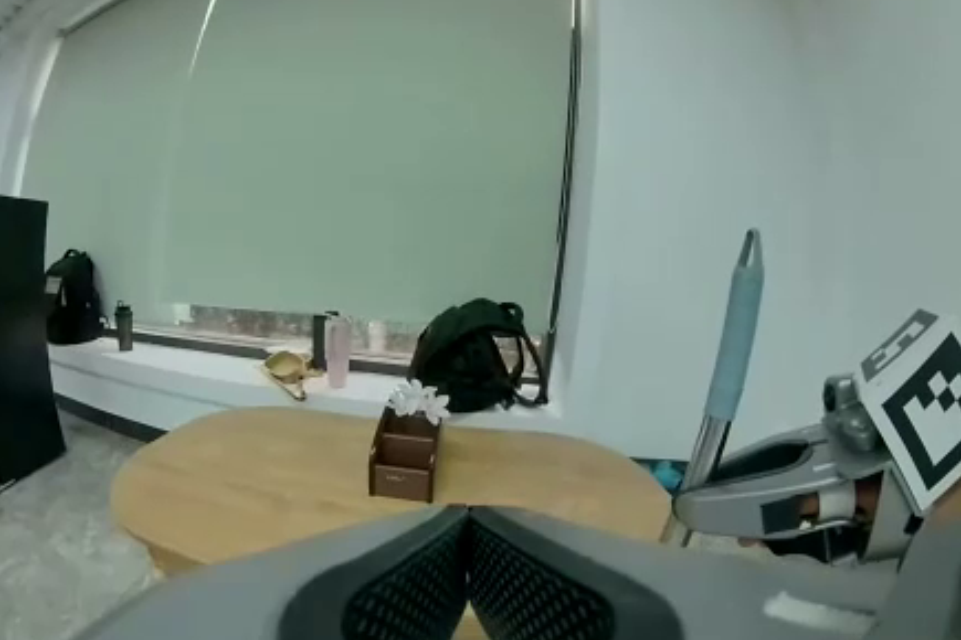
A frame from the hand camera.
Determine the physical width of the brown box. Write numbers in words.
four inches
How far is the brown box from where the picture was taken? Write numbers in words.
twenty-one inches
